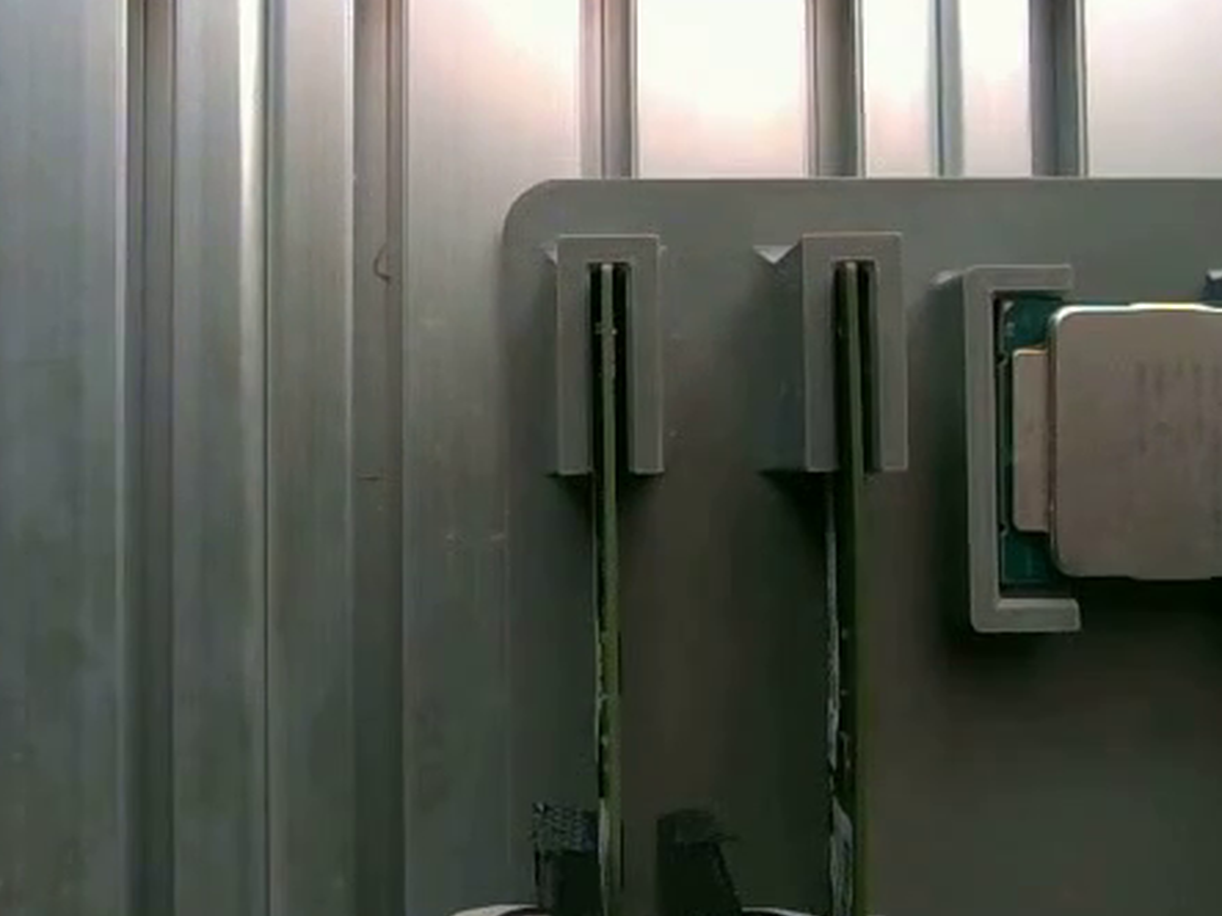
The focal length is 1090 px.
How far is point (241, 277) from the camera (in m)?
0.188
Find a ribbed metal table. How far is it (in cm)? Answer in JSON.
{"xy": [53, 448], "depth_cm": 18.7}
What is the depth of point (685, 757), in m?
0.180
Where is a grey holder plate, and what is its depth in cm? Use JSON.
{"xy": [740, 699], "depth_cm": 18.0}
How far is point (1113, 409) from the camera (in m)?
0.168
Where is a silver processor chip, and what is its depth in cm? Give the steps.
Pixel: (1168, 442)
Opposite edges: (1169, 304), (1169, 580)
Apparent span = 580 - 304 = 276 px
Physical span ≈ 4.3 cm
Depth = focal length · physical span / apparent span = 1090 · 4.3 / 276 = 17.0 cm
